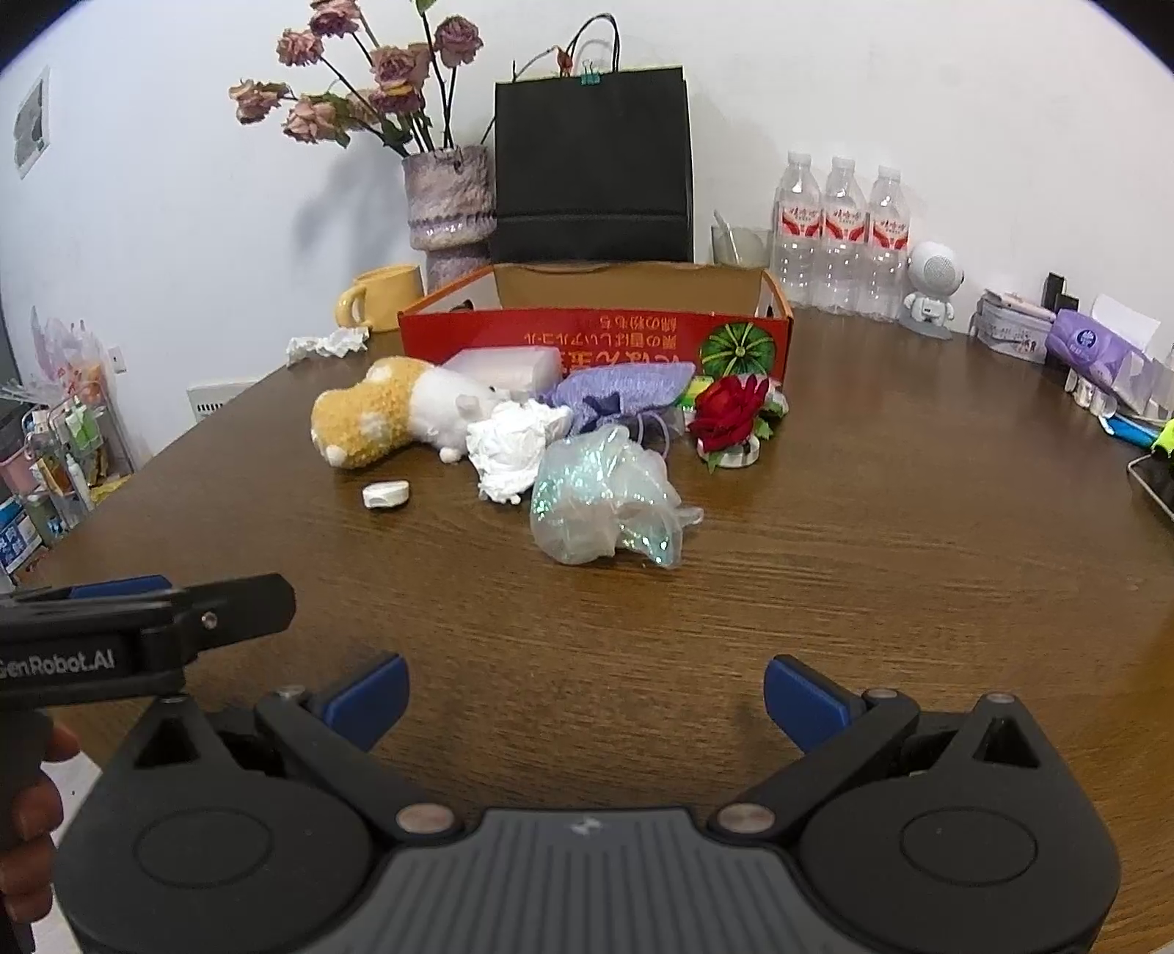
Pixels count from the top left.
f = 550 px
After a quarter turn to the right, which edge would the tan-and-white plush toy be closer to, the bottom or top?
top
With view-space z negative in front of the camera, would the tan-and-white plush toy or the yellow mug have a z of greater magnitude? Answer the tan-and-white plush toy or the yellow mug.
the yellow mug
If the tan-and-white plush toy were knocked straight sideways toward the farther of the photo's left and right edges, which edge would it head for, right or left?
right
Which half of the photo, left or right, would you crop off to keep the yellow mug?
right
